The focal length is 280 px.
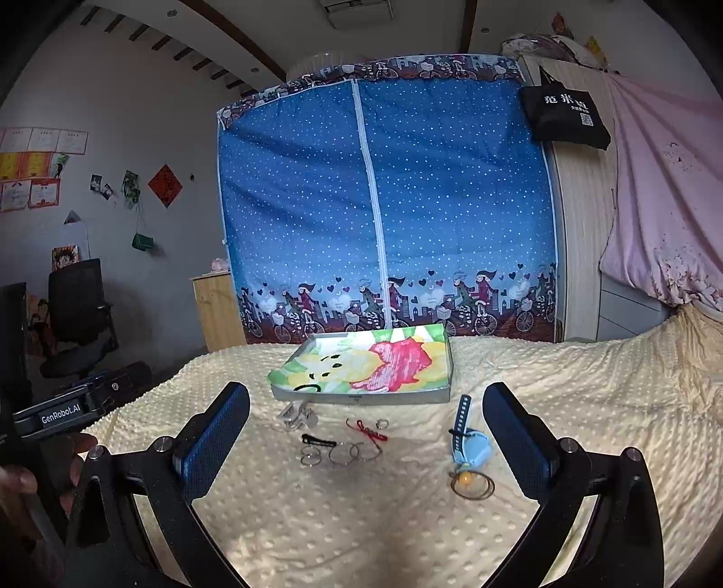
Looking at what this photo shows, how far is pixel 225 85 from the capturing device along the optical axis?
2.552m

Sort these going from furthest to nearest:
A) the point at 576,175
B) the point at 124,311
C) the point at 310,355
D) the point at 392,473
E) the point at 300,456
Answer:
the point at 124,311
the point at 576,175
the point at 310,355
the point at 300,456
the point at 392,473

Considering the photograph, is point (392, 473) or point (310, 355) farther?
point (310, 355)

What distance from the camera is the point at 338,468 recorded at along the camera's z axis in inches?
13.05

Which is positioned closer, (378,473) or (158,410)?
(378,473)

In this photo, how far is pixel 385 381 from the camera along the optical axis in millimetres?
537

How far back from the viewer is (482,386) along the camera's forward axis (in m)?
0.453

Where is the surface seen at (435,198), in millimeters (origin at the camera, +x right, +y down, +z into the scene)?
(284, -419, 1009)

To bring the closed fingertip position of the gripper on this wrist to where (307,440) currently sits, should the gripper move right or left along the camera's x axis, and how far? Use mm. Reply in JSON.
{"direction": "left", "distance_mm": 88}

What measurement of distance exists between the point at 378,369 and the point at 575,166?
49.27 inches

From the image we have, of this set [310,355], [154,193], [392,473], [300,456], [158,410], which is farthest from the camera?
[154,193]

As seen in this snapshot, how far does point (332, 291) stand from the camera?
1.176 m

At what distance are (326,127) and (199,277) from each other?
1.204 meters

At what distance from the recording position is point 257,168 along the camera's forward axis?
1.161 m

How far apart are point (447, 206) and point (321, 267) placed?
22.75 inches

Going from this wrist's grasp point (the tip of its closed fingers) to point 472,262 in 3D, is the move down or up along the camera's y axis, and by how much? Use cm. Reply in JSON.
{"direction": "up", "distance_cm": 20.5}

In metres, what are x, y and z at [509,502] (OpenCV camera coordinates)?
(0.169, 0.227, 0.227)

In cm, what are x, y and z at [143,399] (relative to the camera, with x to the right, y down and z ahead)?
(-56.7, 24.3, 51.7)

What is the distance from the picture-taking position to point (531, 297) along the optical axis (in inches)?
39.45

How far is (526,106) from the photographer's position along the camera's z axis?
2.654ft

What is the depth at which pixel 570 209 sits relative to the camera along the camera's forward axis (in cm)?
94.3

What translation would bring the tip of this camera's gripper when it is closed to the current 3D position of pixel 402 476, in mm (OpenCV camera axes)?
(50, 185, 181)

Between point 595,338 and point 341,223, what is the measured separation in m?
1.351

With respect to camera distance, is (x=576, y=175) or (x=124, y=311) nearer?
(x=576, y=175)

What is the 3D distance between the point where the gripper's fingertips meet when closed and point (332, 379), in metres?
0.463

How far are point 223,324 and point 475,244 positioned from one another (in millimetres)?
1488

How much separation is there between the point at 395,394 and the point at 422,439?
0.098 meters
